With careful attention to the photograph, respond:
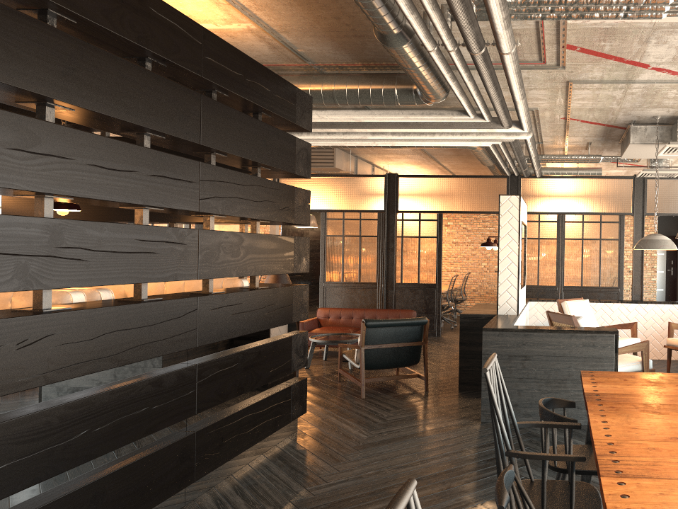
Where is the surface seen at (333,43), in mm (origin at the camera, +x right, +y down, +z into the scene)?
(-30, -1651, 4843)

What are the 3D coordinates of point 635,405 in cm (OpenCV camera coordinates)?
(130, 69, 240)

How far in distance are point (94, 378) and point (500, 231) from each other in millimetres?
4091

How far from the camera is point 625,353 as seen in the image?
17.0 feet

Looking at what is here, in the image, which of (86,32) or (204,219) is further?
(204,219)

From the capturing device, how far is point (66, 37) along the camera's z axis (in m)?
2.90

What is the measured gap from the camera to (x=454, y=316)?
1356 centimetres

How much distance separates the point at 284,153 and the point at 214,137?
89cm

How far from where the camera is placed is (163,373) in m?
3.51

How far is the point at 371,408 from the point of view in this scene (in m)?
5.70

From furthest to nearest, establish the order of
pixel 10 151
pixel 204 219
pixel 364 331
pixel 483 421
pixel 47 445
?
1. pixel 364 331
2. pixel 483 421
3. pixel 204 219
4. pixel 47 445
5. pixel 10 151

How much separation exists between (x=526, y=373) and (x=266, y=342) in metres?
2.12

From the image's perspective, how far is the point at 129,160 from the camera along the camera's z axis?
324 cm

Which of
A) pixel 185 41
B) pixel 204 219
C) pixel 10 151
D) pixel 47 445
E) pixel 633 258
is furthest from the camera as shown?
pixel 633 258

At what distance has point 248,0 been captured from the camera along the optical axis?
4.21m

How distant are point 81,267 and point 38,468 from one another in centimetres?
82

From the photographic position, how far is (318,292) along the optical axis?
17.8 meters

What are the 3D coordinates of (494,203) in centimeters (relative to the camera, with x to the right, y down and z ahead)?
(238, -81, 906)

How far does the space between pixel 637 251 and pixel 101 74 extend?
7.59 metres

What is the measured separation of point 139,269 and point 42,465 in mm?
940

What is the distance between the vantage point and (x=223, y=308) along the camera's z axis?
4.00m

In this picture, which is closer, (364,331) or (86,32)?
(86,32)
